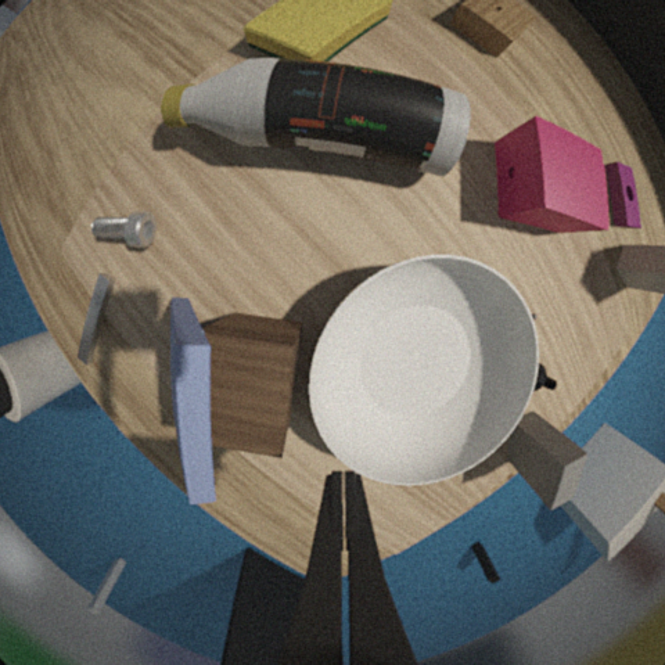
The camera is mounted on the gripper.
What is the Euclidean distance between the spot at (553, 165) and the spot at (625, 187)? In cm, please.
15.8

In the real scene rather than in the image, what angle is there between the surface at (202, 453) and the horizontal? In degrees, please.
31

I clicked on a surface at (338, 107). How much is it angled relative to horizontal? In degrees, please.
30

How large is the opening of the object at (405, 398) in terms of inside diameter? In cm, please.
14.2

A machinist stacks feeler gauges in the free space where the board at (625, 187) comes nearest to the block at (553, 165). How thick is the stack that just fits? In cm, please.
8.4

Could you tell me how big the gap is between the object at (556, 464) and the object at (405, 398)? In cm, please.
4.0

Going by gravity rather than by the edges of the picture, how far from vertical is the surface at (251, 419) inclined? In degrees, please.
90

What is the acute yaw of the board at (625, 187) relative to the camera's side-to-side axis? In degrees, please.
83

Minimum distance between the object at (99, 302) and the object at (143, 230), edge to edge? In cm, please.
2.6

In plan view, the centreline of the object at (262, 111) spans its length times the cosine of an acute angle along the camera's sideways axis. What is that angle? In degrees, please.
9

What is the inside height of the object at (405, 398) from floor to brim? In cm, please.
4.1

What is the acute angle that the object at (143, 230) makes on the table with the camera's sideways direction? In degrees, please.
11

